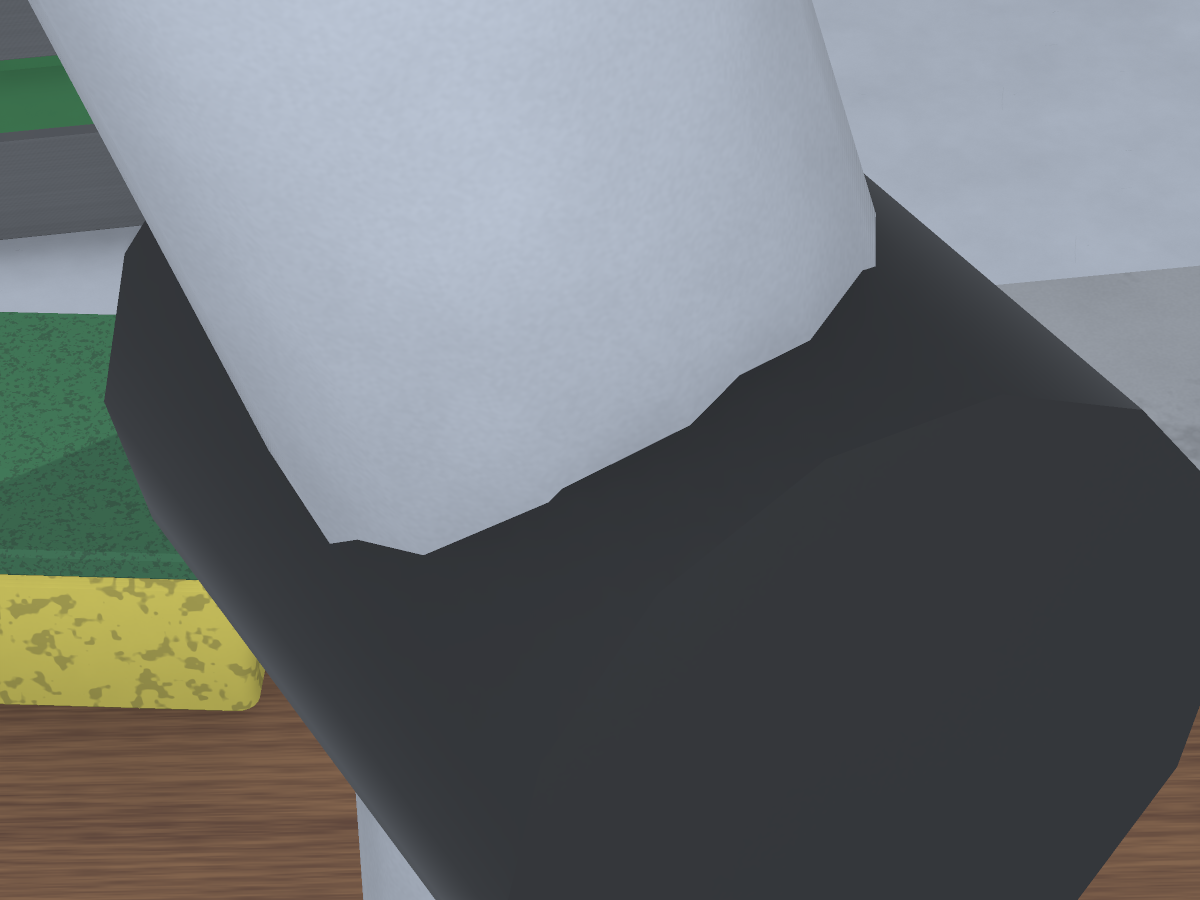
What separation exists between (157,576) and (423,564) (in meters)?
0.259

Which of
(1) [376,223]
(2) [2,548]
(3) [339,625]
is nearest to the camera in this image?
(1) [376,223]

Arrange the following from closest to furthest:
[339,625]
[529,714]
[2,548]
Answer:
[529,714] < [339,625] < [2,548]

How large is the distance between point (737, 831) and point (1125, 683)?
0.160 feet

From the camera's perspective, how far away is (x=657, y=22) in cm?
27.3

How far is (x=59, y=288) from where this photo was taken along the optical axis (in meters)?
1.897

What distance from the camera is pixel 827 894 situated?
1.079 ft

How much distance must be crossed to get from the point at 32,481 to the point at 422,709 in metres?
0.280

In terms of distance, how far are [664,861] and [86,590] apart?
27.3 centimetres

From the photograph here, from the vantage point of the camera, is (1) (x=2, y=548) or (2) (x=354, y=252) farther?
(1) (x=2, y=548)

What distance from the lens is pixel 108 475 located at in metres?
0.579

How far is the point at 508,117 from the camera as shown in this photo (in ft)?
0.884

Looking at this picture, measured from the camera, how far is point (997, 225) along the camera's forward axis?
1947 millimetres

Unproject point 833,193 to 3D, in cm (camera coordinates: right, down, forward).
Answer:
(2.3, -2.5, 30.6)

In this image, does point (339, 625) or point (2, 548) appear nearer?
point (339, 625)

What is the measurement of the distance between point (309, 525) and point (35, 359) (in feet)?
0.953

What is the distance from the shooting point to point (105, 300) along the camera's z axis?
1887mm

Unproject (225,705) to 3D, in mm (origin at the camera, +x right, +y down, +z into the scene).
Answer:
(-69, 47, 582)

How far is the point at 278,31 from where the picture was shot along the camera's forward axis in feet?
0.853

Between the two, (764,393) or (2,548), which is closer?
(764,393)

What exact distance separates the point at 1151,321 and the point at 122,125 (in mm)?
433

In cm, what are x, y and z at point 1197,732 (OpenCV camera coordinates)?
(11.0, 5.2, 58.0)

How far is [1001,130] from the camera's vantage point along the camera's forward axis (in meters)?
2.032
